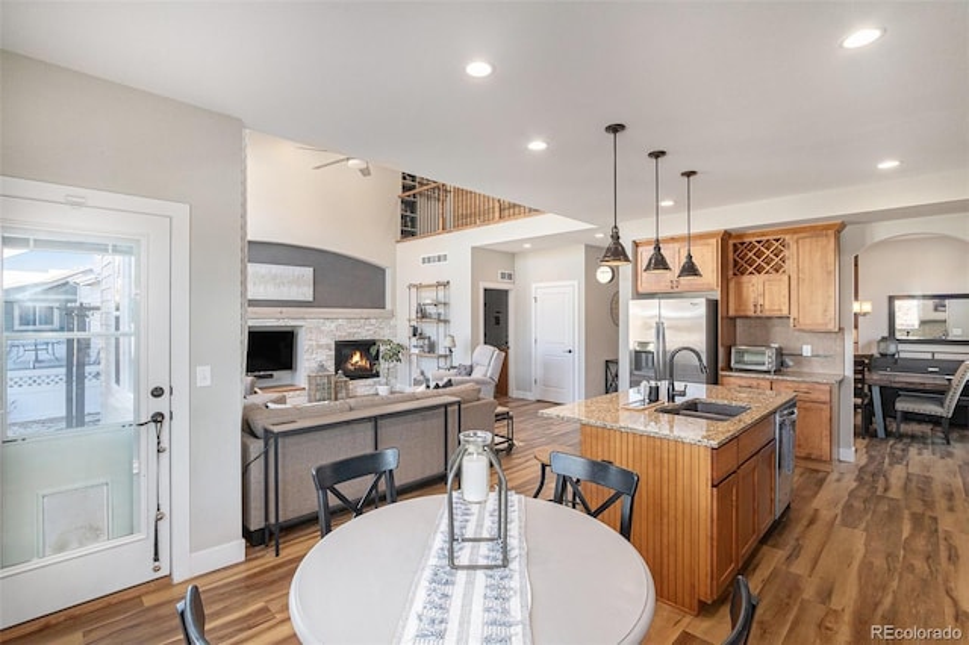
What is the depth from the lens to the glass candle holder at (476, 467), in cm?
143.1
